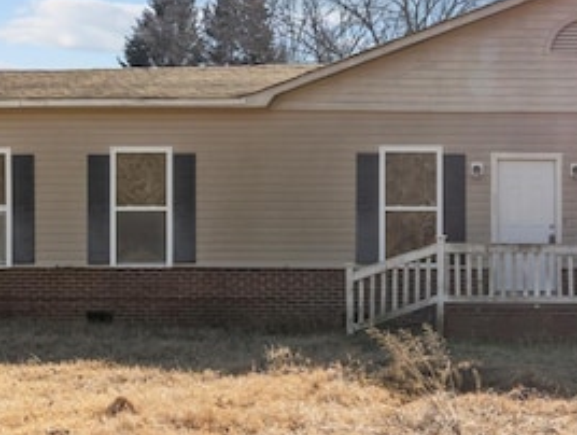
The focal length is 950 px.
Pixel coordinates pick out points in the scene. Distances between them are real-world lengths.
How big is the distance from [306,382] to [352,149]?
15.4 feet

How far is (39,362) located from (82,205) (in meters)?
3.25

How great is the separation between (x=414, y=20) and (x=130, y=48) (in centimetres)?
1189

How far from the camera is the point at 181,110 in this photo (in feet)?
42.9

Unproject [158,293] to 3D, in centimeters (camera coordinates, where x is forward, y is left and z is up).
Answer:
(1316, 171, -103)

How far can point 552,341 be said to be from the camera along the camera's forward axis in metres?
11.2

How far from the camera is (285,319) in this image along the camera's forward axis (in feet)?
41.8

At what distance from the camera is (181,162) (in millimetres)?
13172

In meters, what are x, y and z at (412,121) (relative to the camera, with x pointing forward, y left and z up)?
(12.45, -1.63, 1.26)

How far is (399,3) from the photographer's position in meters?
33.9

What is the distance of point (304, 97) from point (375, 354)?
394 centimetres

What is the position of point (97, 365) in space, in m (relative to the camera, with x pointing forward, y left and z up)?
(10.33, 1.95, -1.54)

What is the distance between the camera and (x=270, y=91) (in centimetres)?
1258

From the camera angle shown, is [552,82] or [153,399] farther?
[552,82]

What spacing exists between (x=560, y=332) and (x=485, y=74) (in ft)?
11.4

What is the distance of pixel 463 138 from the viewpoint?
1231 cm

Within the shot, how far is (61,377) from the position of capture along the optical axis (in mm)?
9695

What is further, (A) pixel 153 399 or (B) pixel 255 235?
(B) pixel 255 235

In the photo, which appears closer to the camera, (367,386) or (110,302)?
(367,386)

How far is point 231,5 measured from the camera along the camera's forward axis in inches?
1502

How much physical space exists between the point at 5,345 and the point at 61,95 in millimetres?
3430
